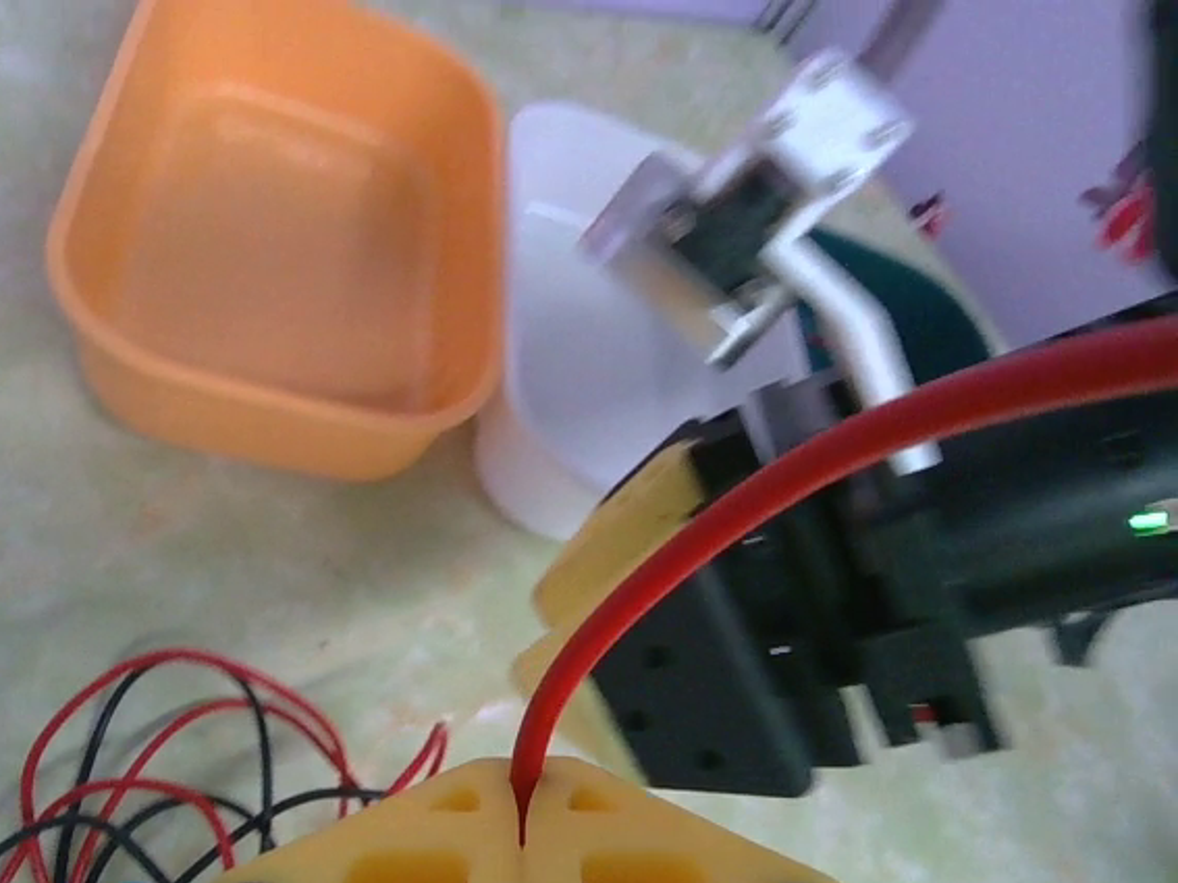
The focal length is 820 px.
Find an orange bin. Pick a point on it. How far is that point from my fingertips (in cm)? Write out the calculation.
Where the fingertips would meet: at (522, 753), depth ≈ 9.5 cm
Orange bin: at (275, 239), depth ≈ 38.7 cm
Ahead = object depth - fingertip depth = 38.7 - 9.5 = 29.2 cm
Right of the fingertips ≈ -11.4 cm
Down from the fingertips ≈ -15.2 cm
Distance = √(ahead² + right² + down²) = √(29.2² + (-11.4)² + (-15.2)²) = 34.8 cm
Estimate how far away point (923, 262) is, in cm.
67.1
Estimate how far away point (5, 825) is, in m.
0.240
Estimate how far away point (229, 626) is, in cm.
29.6
